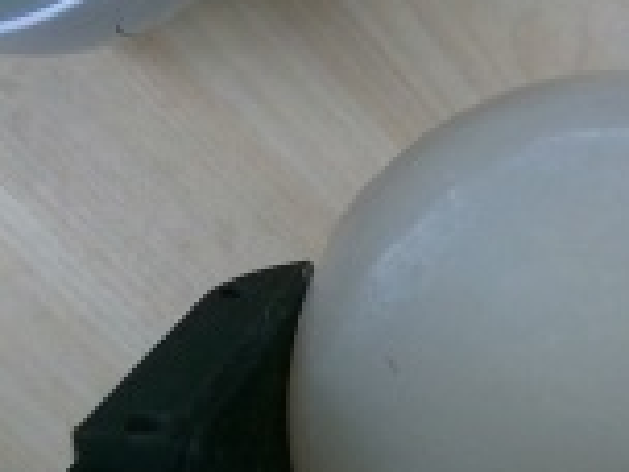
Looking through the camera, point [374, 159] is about 19.4 cm away.
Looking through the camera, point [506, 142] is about 7.5 cm away.
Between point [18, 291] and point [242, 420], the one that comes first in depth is point [242, 420].
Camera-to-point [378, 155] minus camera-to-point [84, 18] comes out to 5.4 cm.
